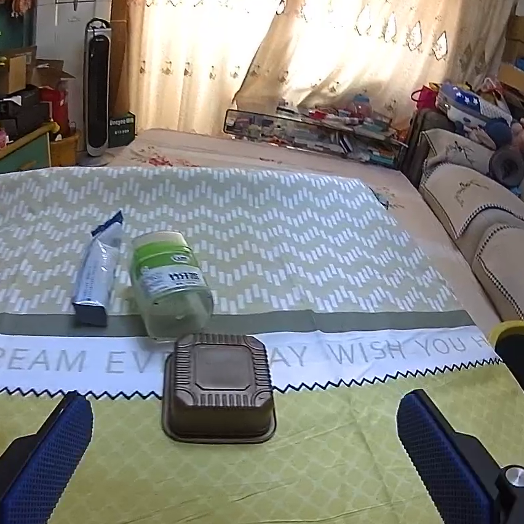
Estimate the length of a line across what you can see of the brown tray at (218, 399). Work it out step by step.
Actual size ~ 6.6 cm
Edges: (217, 443), (222, 334)
Size in the image = sqrt((222 - 217)**2 + (443 - 334)**2) = 109 px
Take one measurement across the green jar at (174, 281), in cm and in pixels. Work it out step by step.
Actual size ~ 4.8 cm
Edges: (135, 297), (201, 271)
Size in the image = sqrt((201 - 135)**2 + (297 - 271)**2) = 71 px
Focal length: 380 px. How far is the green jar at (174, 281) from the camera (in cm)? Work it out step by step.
Distance from the camera = focal length * actual size / size in the image = 380 * 4.8 / 71 = 25.7 cm
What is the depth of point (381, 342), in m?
0.286
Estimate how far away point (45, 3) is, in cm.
157.7
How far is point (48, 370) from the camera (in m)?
0.224
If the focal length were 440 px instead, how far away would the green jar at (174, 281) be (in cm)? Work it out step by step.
Distance from the camera = focal length * actual size / size in the image = 440 * 4.8 / 71 = 29.7 cm
